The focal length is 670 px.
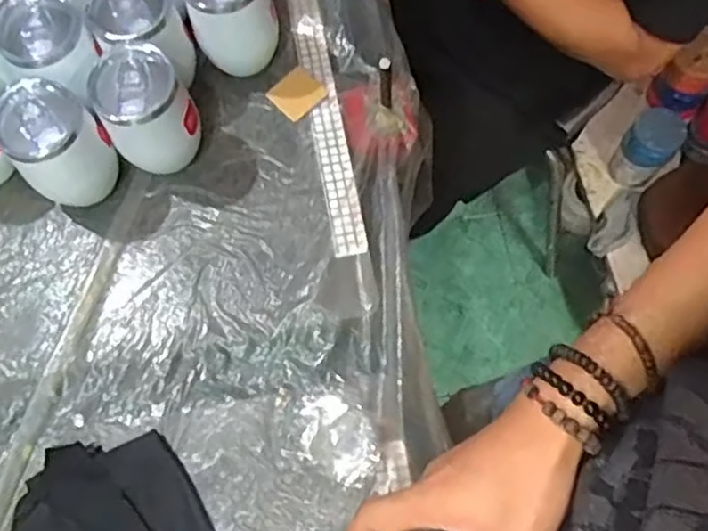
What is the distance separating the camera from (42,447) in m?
0.604

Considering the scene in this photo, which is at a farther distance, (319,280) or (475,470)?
(319,280)

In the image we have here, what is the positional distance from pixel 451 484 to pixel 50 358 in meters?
0.421

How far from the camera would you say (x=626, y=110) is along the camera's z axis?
4.538 ft

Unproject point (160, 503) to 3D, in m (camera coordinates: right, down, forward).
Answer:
(-0.166, 0.204, 0.578)

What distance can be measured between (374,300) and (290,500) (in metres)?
0.193

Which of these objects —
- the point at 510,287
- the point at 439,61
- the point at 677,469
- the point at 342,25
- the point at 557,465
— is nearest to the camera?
the point at 677,469

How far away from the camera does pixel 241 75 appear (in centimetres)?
72.7

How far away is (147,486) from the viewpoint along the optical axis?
58.2 centimetres

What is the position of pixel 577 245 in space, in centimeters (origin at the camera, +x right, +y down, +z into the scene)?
(50.9, -4.6, 153.4)

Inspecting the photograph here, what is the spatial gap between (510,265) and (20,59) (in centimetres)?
119.0

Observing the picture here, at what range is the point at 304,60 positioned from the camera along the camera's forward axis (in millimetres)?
745

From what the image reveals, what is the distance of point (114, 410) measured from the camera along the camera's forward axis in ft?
2.012

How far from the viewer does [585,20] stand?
2.531 ft

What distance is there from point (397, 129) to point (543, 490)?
456 millimetres

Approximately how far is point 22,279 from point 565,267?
1.188 m

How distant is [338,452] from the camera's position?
562mm

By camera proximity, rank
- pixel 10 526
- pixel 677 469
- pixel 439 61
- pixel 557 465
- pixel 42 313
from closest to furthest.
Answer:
pixel 677 469 → pixel 557 465 → pixel 10 526 → pixel 42 313 → pixel 439 61

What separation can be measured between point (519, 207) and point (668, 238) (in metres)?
0.494

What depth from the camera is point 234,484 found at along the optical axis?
58.8 cm

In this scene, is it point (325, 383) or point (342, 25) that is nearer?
point (325, 383)

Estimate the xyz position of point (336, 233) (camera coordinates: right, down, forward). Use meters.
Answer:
(-0.018, -0.031, 0.665)

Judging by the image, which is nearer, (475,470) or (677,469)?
(677,469)
